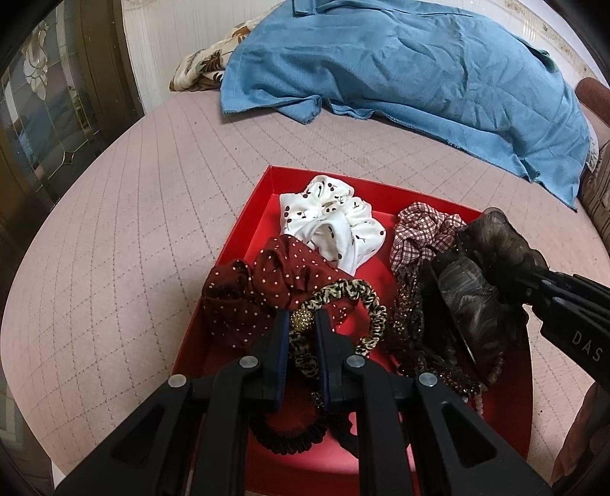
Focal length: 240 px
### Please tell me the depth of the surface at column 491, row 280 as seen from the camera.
approx. 11.4 cm

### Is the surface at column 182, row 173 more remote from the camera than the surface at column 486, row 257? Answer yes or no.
yes

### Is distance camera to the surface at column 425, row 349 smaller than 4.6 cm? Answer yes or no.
no

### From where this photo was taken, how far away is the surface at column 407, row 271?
approx. 15.5 cm

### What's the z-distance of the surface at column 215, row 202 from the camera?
approx. 22.7 cm

